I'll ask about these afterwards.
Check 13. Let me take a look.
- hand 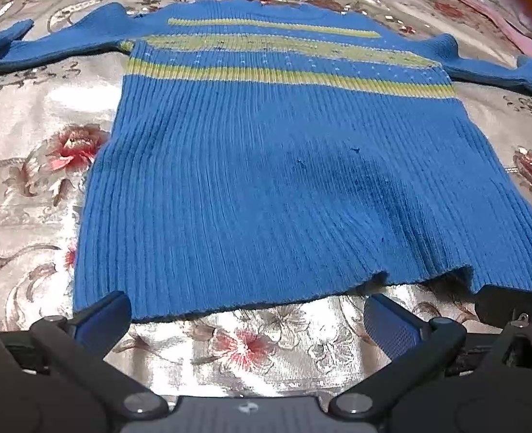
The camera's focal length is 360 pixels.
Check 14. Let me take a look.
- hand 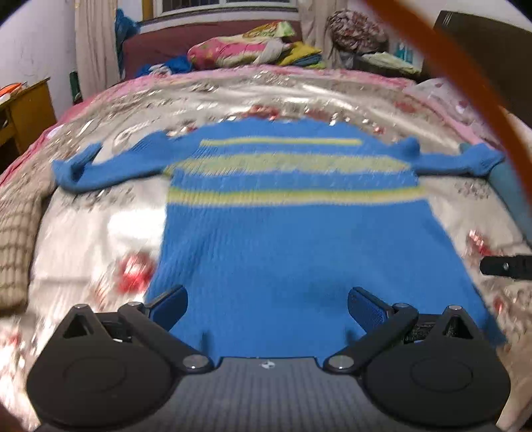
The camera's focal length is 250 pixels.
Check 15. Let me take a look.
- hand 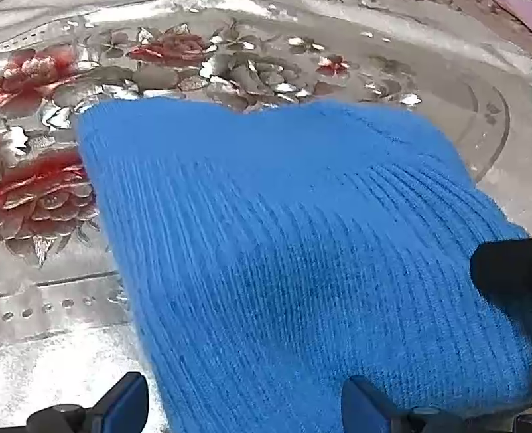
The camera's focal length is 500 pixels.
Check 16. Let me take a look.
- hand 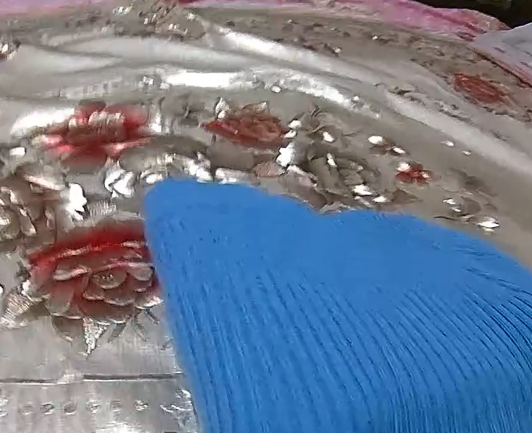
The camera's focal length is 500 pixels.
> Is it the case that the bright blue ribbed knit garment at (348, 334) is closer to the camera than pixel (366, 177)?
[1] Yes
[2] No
[1] Yes
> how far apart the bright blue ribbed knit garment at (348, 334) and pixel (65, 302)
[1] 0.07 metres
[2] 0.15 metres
[2] 0.15 metres
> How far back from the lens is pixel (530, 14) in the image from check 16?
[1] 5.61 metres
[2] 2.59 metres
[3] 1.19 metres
[3] 1.19 metres
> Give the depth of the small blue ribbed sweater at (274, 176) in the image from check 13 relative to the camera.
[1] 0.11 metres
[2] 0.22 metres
[2] 0.22 metres
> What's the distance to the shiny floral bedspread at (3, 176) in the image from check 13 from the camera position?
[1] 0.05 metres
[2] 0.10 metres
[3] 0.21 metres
[3] 0.21 metres
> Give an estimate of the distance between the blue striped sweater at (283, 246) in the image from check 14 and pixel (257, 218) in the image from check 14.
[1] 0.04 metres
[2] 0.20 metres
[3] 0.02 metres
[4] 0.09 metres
[1] 0.04 metres
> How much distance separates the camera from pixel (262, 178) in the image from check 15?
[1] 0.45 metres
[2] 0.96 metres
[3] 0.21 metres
[3] 0.21 metres
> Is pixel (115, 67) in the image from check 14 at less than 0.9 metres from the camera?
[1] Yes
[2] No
[2] No
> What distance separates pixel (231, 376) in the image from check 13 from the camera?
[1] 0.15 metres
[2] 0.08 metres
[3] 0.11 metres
[1] 0.15 metres
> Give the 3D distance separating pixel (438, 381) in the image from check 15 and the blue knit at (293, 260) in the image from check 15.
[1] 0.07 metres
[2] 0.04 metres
[1] 0.07 metres
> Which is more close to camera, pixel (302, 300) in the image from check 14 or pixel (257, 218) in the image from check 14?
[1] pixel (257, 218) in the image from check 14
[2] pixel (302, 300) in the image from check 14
[2] pixel (302, 300) in the image from check 14
